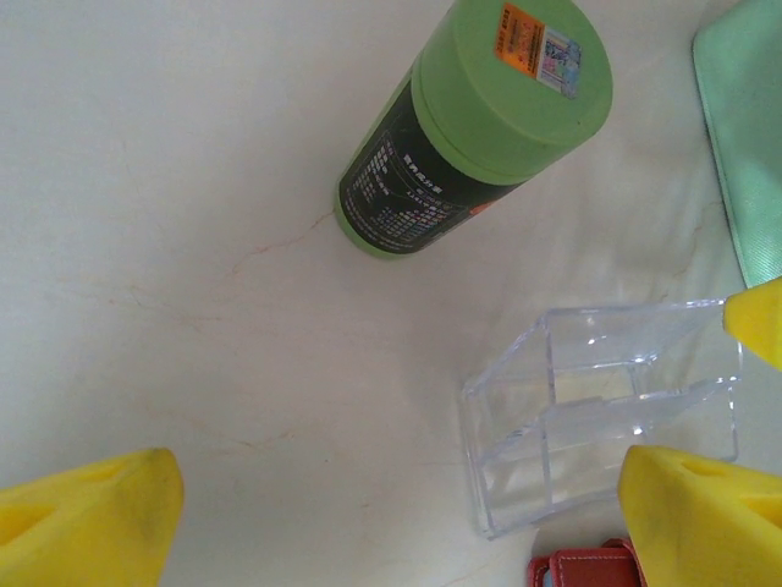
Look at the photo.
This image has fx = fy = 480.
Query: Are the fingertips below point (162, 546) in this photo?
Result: No.
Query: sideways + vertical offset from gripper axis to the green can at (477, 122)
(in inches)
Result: The gripper should go 0.7 in to the right and 2.3 in up.
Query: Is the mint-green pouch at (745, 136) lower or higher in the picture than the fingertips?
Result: The mint-green pouch at (745, 136) is higher in the picture.
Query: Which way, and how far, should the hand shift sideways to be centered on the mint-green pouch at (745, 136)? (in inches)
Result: 8.5 in to the right, more or less.
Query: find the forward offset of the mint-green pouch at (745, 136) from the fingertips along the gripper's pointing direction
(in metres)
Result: That'd be 0.238 m.
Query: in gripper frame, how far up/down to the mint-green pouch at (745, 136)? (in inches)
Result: Go 1.3 in up.
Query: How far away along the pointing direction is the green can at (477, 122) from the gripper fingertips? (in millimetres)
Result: Something like 54 mm.
